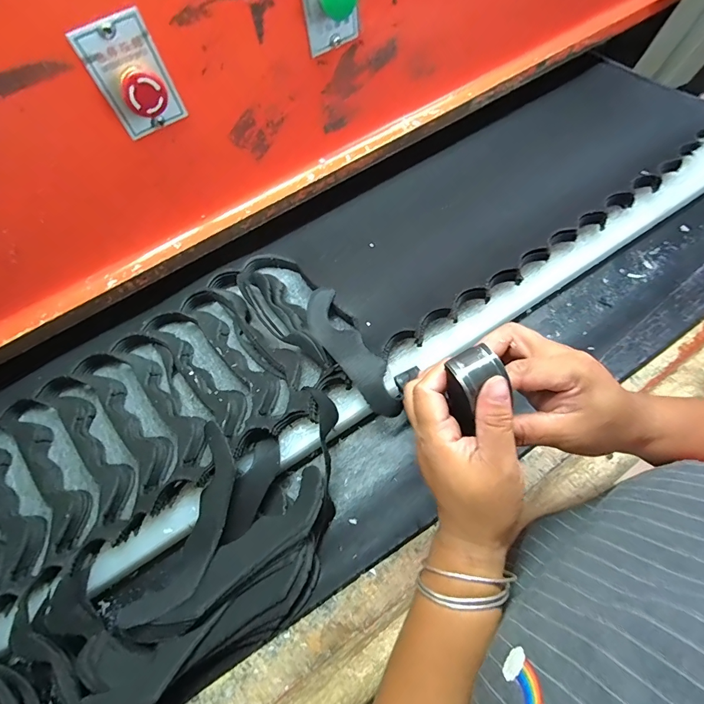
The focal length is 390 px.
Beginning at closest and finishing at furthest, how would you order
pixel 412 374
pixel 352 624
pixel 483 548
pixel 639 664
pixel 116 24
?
pixel 639 664 < pixel 483 548 < pixel 116 24 < pixel 352 624 < pixel 412 374

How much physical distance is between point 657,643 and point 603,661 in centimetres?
2.4

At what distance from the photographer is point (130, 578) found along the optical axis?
0.432 m

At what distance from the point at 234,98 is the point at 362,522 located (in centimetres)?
47.8

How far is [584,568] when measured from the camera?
228 mm

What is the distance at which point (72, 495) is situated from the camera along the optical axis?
0.434 metres

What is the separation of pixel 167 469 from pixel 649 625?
1.465 feet

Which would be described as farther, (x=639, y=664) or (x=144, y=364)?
(x=144, y=364)

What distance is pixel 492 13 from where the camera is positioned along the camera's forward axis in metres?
0.523

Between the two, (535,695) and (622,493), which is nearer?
(535,695)

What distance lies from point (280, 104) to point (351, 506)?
0.469 meters

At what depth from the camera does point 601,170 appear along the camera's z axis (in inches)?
26.97

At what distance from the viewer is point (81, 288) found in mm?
466

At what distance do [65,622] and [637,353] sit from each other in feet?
2.243

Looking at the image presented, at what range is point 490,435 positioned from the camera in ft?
0.814

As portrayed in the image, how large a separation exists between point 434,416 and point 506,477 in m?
0.058

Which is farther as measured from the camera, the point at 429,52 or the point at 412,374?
the point at 429,52

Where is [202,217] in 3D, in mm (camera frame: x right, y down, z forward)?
(-189, -170, 492)

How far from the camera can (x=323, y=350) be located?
0.470 meters

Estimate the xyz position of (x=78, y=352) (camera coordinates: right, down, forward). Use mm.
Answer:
(-360, 0, 512)

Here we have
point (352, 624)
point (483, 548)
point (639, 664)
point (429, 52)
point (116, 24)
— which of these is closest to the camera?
point (639, 664)

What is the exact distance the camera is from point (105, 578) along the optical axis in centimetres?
41.2

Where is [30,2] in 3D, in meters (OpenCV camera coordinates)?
(-0.237, -0.257, 0.286)
